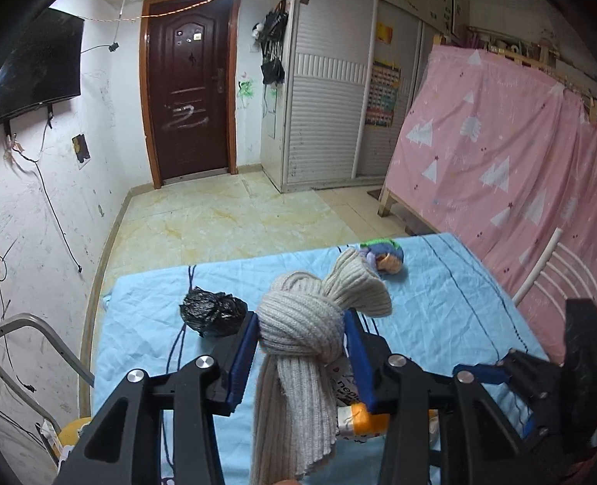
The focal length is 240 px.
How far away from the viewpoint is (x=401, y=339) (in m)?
0.226

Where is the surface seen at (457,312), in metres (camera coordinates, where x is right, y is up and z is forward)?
(0.213, -0.090, 0.256)

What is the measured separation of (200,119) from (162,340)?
2.338 m

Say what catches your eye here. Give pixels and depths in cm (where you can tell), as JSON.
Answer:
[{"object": "white chair", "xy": [554, 265]}, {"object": "tape roll", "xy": [360, 420], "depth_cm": 8.7}, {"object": "blue tablecloth", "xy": [434, 303], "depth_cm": 26.8}, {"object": "knotted beige knit cloth", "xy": [299, 327], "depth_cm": 10.0}, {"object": "metal rail", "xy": [55, 342]}, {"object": "crumpled black bag", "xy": [211, 309], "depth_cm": 19.5}]

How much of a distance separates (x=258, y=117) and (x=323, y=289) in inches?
94.80

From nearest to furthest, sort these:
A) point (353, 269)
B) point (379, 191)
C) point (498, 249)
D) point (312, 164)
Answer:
point (353, 269) < point (498, 249) < point (312, 164) < point (379, 191)

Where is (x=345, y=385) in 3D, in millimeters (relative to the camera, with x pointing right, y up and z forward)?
(25, -75, 106)

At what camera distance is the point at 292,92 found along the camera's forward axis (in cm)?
154.8

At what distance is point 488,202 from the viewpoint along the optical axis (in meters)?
1.029

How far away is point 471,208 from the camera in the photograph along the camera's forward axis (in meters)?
1.136

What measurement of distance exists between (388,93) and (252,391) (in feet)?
8.083

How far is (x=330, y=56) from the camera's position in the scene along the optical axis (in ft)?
4.707

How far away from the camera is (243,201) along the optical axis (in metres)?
1.932

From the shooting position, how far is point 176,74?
1573 millimetres

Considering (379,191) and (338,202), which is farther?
(379,191)

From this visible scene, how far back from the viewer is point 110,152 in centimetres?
147.3

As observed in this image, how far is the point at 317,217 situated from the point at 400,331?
62.73 inches

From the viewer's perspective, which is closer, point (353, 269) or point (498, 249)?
point (353, 269)
